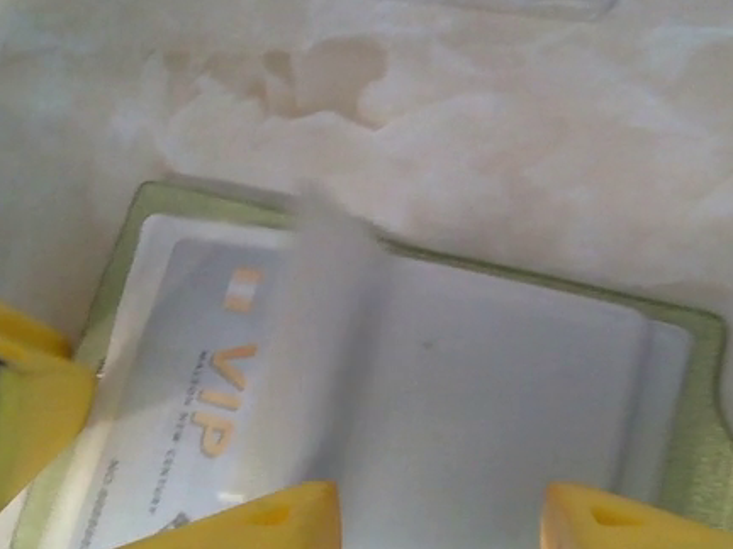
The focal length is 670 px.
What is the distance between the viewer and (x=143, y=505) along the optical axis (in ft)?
0.532

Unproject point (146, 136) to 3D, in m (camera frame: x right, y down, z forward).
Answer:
(-0.067, -0.042, 0.211)

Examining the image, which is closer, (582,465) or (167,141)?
(582,465)

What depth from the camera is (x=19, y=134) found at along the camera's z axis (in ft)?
0.759

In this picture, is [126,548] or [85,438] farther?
[85,438]

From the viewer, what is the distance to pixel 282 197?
18.9cm

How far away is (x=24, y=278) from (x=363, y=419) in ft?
0.411

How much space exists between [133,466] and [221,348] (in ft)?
0.115

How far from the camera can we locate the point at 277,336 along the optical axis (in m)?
0.164

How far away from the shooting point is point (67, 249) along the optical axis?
21.3cm

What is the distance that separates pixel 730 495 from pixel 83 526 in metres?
0.149

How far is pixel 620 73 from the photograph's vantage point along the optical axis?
160 millimetres

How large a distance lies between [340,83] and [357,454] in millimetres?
102

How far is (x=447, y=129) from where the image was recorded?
174mm

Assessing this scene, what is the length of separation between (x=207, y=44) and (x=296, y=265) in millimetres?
86

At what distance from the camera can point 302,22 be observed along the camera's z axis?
0.199m

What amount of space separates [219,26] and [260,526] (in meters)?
0.172

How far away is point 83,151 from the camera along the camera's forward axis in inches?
8.63

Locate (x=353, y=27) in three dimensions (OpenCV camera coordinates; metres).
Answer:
(-0.003, -0.071, 0.192)

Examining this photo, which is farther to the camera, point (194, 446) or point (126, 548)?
point (194, 446)

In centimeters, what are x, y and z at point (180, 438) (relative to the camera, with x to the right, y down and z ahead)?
(-4.4, 3.9, 16.4)

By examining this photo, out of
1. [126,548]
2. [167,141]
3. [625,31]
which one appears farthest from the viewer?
[167,141]

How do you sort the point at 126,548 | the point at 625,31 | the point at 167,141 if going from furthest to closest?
1. the point at 167,141
2. the point at 625,31
3. the point at 126,548
